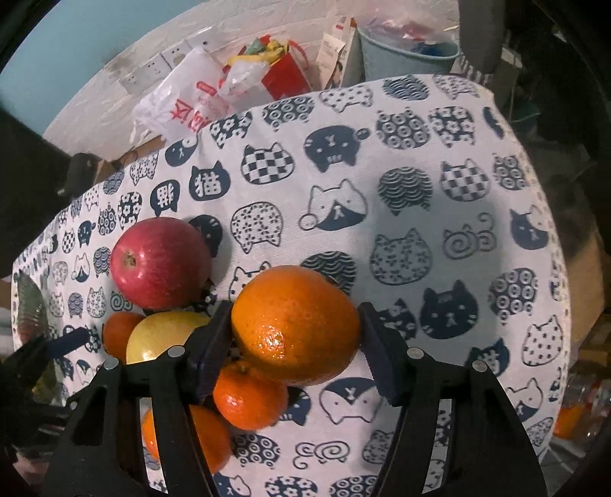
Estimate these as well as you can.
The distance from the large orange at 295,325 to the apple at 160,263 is 93 mm.
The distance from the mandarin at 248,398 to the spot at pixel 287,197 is 133 mm.
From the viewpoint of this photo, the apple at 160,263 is 125 mm away.
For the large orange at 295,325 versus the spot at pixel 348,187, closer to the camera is the large orange at 295,325.
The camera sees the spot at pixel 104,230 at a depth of 202 mm.
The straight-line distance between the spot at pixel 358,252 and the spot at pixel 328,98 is 123 mm.
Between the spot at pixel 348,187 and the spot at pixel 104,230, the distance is 258 mm.
